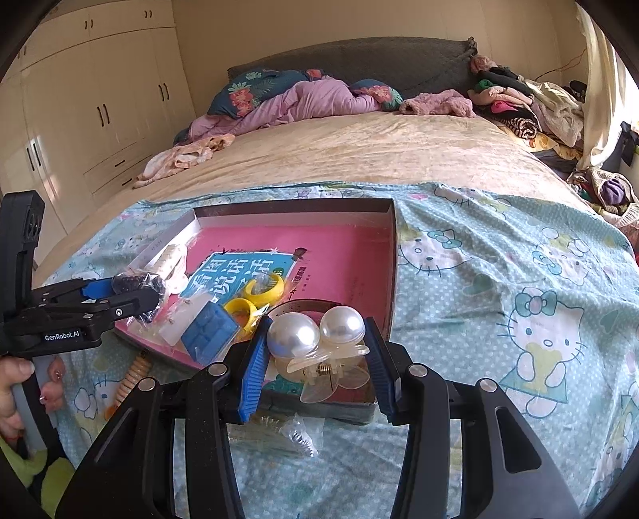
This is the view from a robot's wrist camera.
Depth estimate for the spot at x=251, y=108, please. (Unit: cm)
120.0
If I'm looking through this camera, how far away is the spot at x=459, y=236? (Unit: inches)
9.5
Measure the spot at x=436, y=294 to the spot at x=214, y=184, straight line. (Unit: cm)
54.4
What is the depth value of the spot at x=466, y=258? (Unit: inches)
8.3
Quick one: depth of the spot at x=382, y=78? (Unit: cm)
139.4
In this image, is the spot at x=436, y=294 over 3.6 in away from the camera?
Yes.
